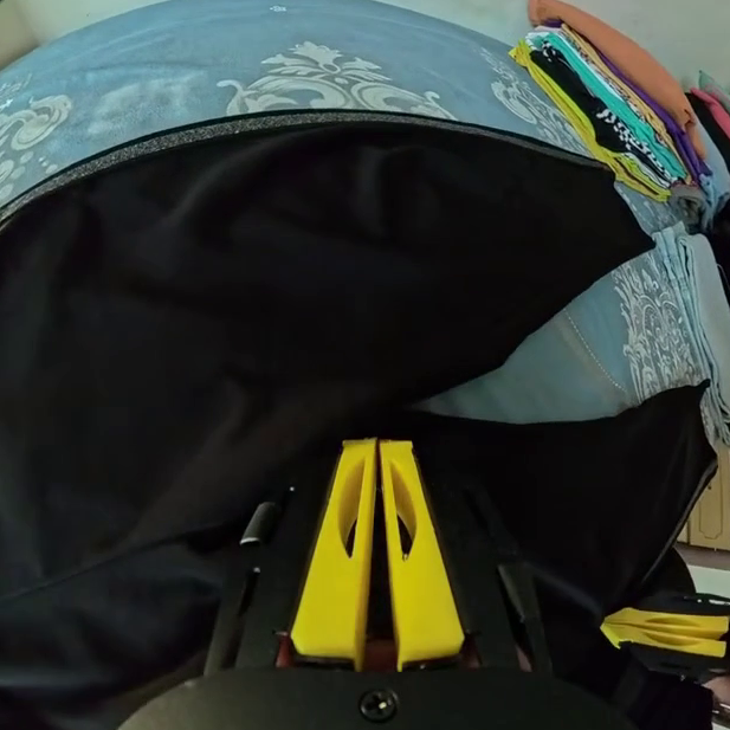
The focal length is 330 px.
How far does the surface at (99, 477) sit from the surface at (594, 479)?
37.2 centimeters

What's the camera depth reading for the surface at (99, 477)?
14.2 centimeters

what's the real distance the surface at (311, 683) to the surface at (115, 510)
16.4 centimeters

